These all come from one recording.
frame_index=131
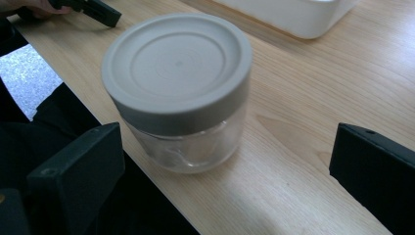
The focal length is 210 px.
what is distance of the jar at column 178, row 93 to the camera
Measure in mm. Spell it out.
one hundred four millimetres

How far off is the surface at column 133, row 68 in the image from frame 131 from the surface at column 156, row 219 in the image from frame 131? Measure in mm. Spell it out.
one hundred seventeen millimetres

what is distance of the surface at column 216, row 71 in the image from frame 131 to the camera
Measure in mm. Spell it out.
one hundred ten millimetres

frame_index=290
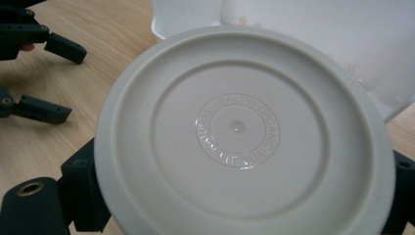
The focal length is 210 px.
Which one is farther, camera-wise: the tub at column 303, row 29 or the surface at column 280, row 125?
the tub at column 303, row 29

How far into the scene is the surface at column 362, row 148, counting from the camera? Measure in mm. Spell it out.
sixty-eight millimetres

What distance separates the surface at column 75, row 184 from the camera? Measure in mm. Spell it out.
sixty-two millimetres

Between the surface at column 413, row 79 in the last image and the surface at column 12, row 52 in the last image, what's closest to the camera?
the surface at column 413, row 79 in the last image

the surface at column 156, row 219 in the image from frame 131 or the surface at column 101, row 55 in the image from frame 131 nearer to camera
the surface at column 156, row 219 in the image from frame 131

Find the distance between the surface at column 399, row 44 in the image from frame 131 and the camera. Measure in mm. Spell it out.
two hundred thirty-four millimetres

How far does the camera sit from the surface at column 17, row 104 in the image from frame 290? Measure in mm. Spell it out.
one hundred eighty-three millimetres

